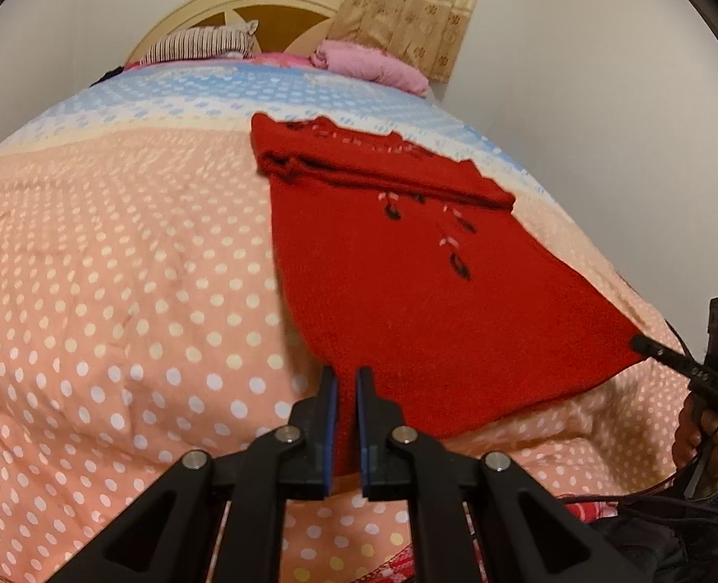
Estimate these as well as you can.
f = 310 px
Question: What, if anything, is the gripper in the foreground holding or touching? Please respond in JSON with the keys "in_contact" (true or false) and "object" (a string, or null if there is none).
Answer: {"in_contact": true, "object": "red garment"}

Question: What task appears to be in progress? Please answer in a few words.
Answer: Folding a red garment on a bed.

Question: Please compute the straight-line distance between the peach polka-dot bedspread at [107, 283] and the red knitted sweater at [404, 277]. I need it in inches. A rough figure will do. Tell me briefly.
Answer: Somewhere around 9 in.

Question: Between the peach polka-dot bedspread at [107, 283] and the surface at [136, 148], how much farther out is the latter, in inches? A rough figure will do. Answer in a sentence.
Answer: The surface at [136, 148] is farther by 5 in.

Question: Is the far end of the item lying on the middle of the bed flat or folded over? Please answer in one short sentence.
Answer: The far end of the item is folded over on itself.

